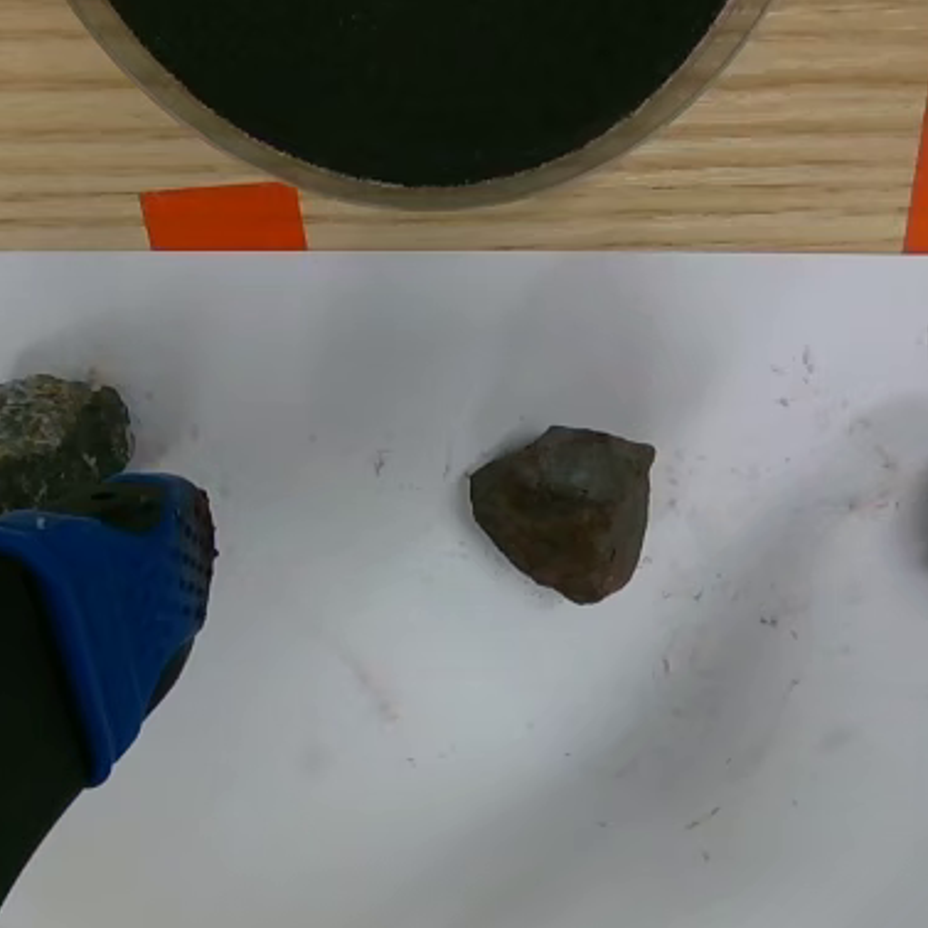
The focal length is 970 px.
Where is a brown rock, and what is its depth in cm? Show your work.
Pixel: (562, 510)
Edge pixels: (467, 493), (646, 529)
Span in the image = √((646 − 467)² + (529 − 493)²) = 183 px
Physical span ≈ 2.5 cm
Distance = focal length × physical span ÷ span in the image = 970 × 2.5 ÷ 183 = 13.3 cm
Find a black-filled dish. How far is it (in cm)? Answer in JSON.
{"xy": [424, 38], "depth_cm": 11.6}
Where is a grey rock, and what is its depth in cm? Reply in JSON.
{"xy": [23, 444], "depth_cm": 11.8}
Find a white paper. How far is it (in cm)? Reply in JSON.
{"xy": [520, 899], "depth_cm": 17.9}
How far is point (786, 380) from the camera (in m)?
0.14
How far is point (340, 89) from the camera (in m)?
0.12
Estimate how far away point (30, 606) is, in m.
0.09
